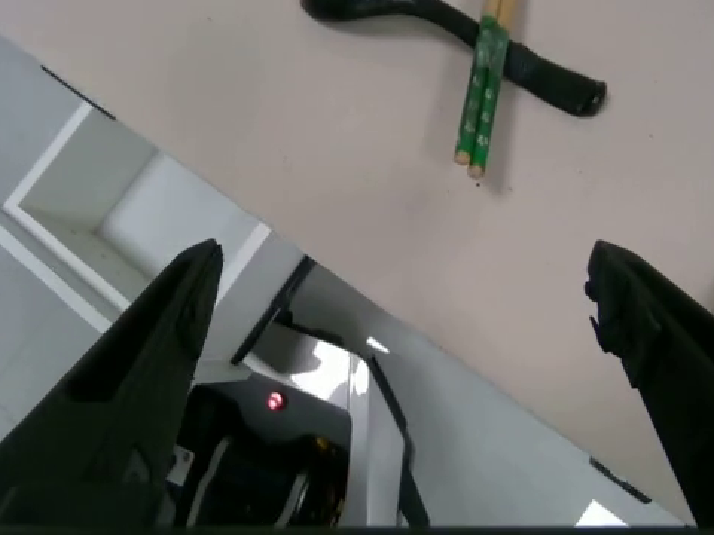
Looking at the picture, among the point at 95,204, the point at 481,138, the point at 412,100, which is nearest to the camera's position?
the point at 481,138

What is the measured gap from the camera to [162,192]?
745mm

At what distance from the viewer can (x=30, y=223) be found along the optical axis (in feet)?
2.08

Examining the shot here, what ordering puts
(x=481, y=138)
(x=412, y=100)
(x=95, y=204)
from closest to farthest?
(x=481, y=138), (x=412, y=100), (x=95, y=204)

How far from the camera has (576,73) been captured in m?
0.23

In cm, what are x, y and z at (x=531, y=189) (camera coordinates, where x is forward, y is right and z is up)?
(23.1, 8.5, 3.8)

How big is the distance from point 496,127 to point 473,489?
86.7cm

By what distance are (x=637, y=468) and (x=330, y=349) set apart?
611 mm

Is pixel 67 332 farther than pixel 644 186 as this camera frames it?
Yes

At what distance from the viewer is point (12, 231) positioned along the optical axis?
1.968 feet

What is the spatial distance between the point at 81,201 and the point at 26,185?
3.08 inches

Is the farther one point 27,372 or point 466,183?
point 27,372

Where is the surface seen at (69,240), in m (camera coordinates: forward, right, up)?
(0.651, -0.382, 0.036)

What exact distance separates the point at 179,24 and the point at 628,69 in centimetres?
25.1

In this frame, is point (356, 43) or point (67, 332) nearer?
point (356, 43)

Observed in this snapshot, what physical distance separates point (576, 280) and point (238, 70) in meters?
0.21

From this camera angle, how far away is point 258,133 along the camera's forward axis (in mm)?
264

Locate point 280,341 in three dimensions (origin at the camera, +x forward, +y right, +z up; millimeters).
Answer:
(801, -126, -122)

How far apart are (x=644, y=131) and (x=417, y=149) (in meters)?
0.11

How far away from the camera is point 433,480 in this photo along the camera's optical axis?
3.113 feet

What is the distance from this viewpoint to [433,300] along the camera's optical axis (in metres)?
0.23

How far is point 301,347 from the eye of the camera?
0.79 meters

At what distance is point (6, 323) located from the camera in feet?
3.92
